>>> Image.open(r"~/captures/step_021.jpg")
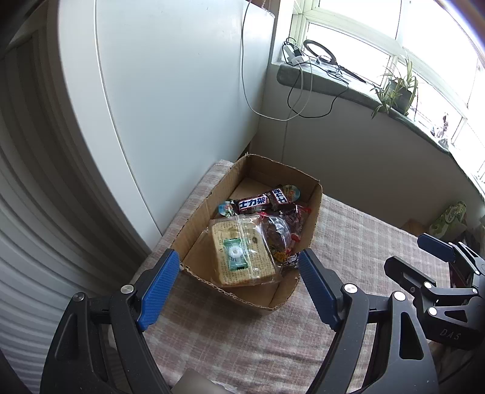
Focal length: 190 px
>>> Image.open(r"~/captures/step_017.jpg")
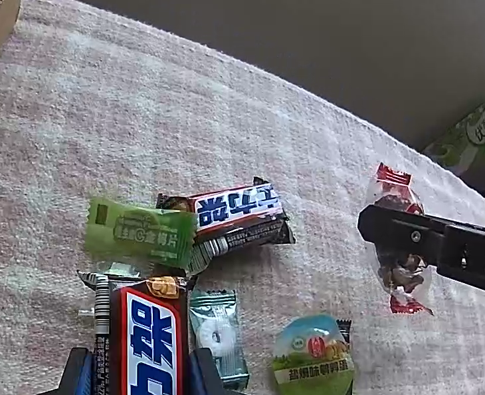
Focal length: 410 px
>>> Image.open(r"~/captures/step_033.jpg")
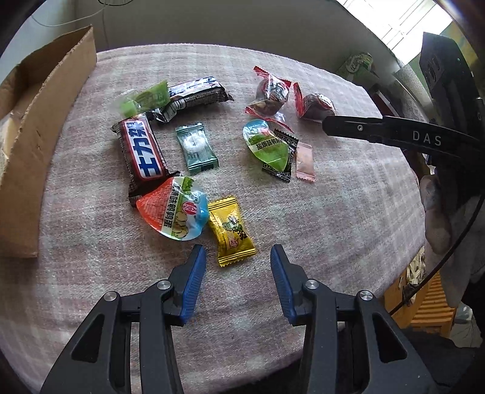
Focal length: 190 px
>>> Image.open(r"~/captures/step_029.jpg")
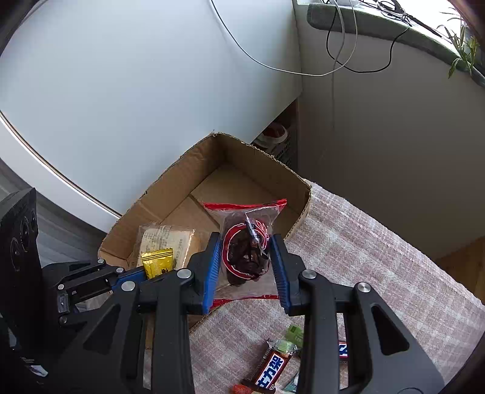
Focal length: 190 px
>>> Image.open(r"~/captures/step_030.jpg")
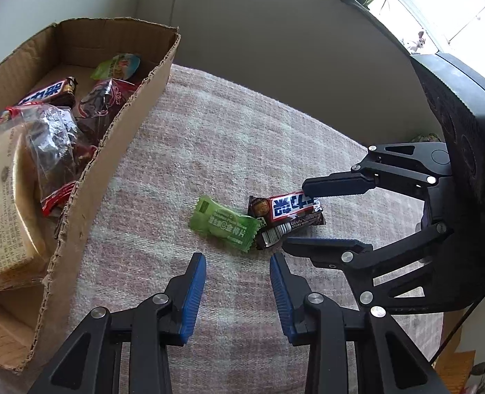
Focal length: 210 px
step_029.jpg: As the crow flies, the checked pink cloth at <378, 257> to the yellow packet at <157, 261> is 0.242 m.
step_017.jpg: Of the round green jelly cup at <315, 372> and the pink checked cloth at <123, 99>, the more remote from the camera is the pink checked cloth.
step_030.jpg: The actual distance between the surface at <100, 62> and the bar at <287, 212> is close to 0.242 m.
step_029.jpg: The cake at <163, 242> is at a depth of 0.203 m.
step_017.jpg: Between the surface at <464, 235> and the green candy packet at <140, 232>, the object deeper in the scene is the green candy packet at <140, 232>.
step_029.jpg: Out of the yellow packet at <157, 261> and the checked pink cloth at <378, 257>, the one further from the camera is the checked pink cloth.
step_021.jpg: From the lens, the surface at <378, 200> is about 0.726 m away.
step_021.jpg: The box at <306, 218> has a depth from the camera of 0.331 m.
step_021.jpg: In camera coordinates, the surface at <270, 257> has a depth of 0.263 m.
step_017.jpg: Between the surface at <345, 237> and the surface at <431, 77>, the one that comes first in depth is the surface at <345, 237>.
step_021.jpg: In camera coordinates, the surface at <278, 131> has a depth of 0.721 m.
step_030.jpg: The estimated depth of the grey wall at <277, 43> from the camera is 0.471 m.
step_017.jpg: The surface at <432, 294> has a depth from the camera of 0.305 m.
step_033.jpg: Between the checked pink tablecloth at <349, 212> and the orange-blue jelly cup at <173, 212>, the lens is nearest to the orange-blue jelly cup.
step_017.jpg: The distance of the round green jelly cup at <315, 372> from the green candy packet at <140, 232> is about 0.106 m.
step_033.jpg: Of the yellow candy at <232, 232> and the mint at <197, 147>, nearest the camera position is the yellow candy.
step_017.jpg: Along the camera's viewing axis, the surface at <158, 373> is 0.104 m out.
